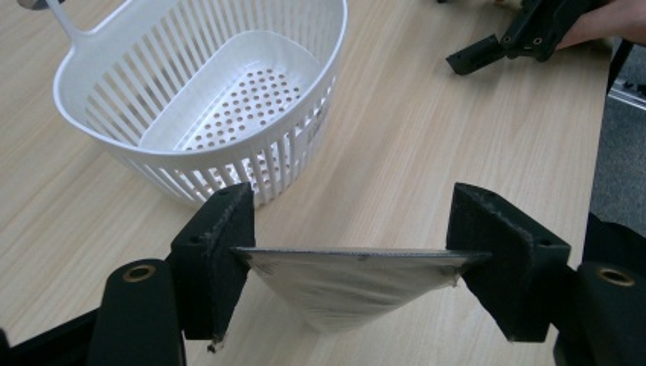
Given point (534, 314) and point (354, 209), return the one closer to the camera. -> Point (534, 314).
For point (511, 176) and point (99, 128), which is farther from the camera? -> Point (511, 176).
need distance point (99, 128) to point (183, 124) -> 3.0 inches.
